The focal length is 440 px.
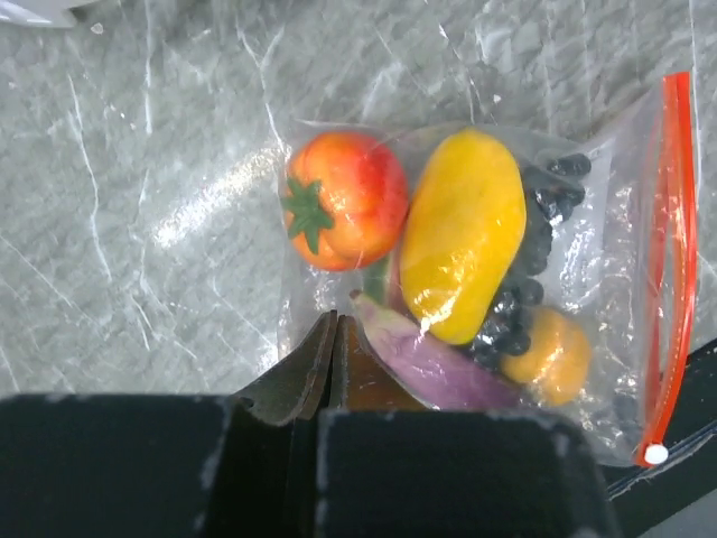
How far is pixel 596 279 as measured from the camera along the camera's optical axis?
0.953 feet

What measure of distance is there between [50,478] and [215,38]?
300mm

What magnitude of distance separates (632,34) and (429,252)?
213mm

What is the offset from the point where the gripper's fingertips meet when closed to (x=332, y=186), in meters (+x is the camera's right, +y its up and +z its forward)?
(-0.007, 0.062, 0.081)

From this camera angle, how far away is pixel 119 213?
29.3cm

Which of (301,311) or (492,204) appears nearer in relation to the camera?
(492,204)

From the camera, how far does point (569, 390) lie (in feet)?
0.94

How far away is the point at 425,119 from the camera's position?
29.3 cm

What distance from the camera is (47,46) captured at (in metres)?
0.27

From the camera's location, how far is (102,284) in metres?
0.30

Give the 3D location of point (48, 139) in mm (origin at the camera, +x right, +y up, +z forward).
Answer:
(-199, 85, 279)

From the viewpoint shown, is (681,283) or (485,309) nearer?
(485,309)

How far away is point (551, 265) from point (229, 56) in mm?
243

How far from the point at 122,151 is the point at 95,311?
0.11 meters

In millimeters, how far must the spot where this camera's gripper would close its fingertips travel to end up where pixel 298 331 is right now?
176

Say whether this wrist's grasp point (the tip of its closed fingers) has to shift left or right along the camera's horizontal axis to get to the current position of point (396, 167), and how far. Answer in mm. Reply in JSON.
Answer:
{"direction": "right", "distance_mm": 27}

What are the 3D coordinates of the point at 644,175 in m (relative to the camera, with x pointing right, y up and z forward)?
(0.192, 0.064, 0.289)

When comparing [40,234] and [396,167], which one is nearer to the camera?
[396,167]

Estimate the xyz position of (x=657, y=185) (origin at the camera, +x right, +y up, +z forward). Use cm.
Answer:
(19.9, 5.7, 28.8)

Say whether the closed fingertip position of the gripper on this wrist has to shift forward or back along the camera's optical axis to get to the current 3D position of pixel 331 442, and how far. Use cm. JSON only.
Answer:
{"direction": "back", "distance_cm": 11.7}

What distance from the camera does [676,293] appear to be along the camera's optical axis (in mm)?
302

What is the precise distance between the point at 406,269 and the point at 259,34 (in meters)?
0.17

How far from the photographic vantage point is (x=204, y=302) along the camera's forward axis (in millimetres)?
310

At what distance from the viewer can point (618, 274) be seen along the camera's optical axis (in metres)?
0.29

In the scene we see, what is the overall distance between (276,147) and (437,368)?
0.17 meters

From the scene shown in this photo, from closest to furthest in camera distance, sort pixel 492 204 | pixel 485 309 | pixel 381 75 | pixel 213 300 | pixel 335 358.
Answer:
pixel 335 358, pixel 492 204, pixel 485 309, pixel 381 75, pixel 213 300

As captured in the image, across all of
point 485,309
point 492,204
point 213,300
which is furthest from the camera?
point 213,300
